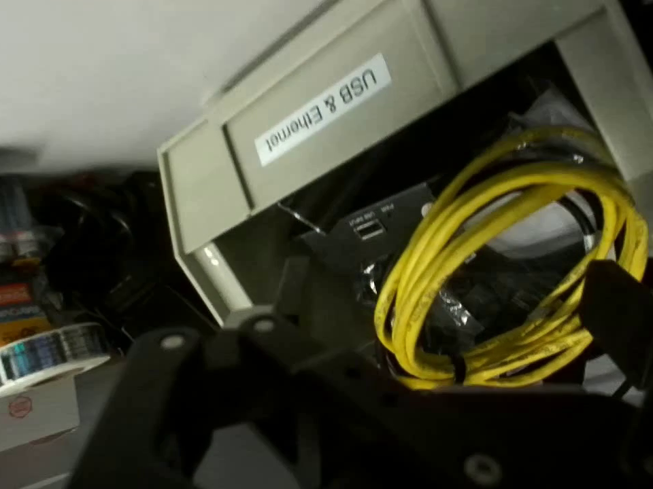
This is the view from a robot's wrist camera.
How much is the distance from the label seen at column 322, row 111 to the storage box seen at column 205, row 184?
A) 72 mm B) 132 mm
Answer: A
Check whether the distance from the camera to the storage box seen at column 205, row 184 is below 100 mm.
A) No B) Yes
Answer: A
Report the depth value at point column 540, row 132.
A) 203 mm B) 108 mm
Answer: A
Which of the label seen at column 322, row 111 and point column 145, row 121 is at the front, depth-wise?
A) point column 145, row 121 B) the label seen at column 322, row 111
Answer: B
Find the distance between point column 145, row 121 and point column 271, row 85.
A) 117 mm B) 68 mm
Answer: A
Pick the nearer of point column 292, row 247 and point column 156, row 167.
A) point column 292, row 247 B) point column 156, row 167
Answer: A
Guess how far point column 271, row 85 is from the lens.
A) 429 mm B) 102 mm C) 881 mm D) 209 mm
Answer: D
